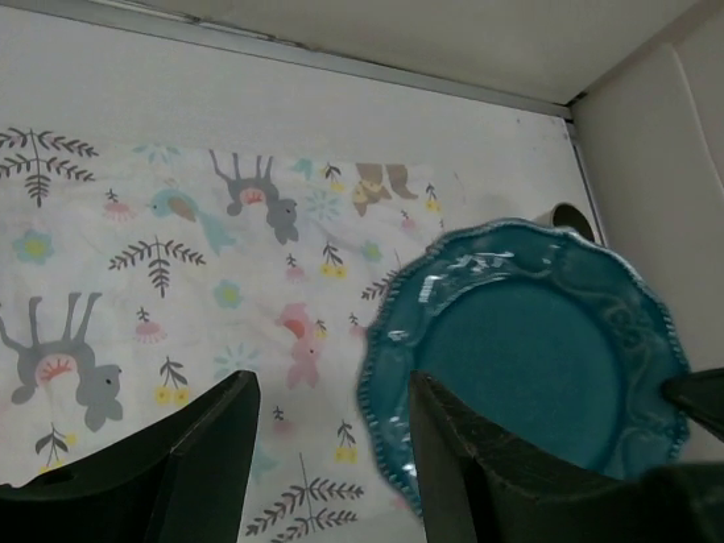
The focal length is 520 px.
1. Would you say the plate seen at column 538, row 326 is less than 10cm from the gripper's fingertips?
Nope
